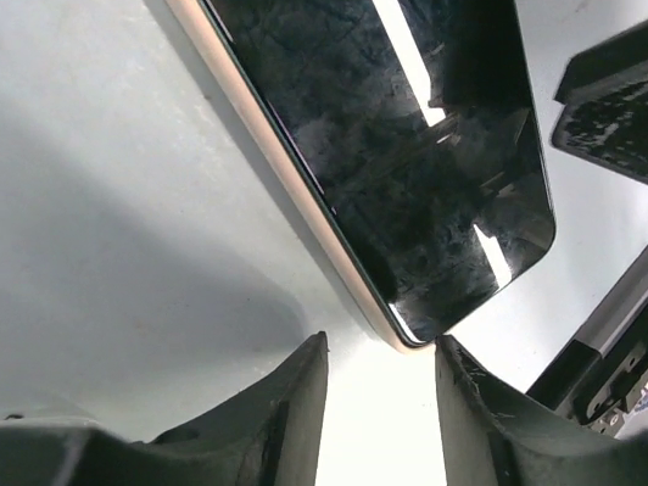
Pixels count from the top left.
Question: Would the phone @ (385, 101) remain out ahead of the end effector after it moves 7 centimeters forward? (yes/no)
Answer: no

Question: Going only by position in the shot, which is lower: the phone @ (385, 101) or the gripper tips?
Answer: the gripper tips

